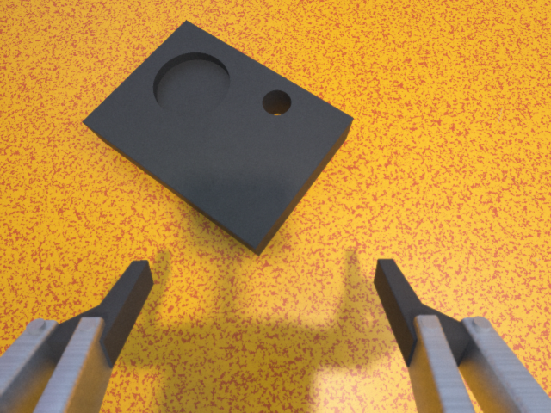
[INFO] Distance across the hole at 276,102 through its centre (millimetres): 15
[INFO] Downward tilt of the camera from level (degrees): 72
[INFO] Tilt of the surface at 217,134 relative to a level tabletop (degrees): 0
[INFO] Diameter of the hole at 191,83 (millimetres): 42
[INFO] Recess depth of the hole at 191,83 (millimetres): 6
